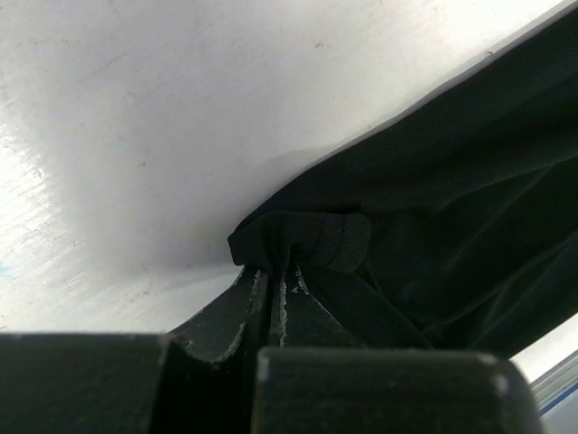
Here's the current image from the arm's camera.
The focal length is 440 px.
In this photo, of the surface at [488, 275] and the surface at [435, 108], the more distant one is the surface at [488, 275].
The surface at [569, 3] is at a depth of 15 cm.
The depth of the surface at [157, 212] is 13 cm.
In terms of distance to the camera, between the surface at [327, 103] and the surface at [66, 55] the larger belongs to the surface at [327, 103].
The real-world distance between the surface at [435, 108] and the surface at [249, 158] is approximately 6 cm.
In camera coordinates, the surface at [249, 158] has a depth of 13 cm.
